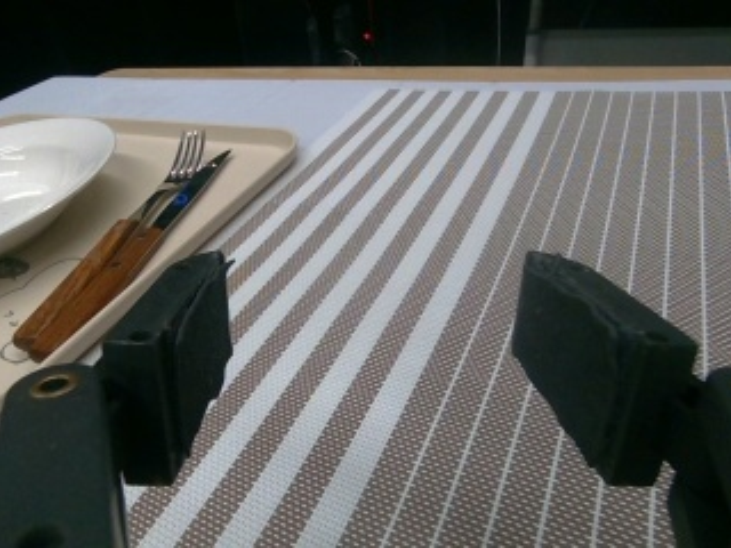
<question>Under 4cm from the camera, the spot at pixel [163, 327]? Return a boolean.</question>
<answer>False</answer>
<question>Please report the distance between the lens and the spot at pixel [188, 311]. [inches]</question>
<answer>The camera is 3.1in from the spot at pixel [188, 311].</answer>
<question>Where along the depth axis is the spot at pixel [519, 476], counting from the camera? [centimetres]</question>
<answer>It's 15.6cm away.</answer>
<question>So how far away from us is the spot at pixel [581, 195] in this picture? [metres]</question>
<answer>Estimated at 0.269m.</answer>
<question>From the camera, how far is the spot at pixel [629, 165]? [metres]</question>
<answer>It's 0.282m away.</answer>
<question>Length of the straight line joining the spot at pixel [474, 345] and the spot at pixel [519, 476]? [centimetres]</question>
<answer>It's about 5.5cm.</answer>
